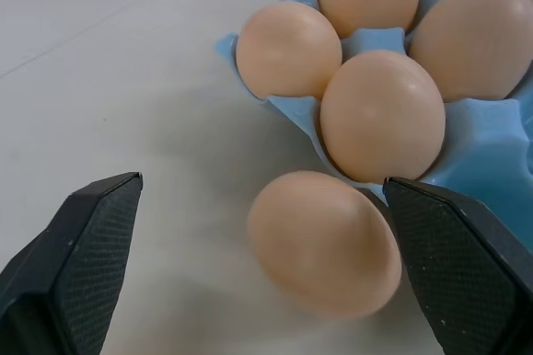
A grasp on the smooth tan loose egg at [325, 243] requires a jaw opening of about 4.8cm.
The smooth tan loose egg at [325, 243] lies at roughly 9.6cm from the camera.
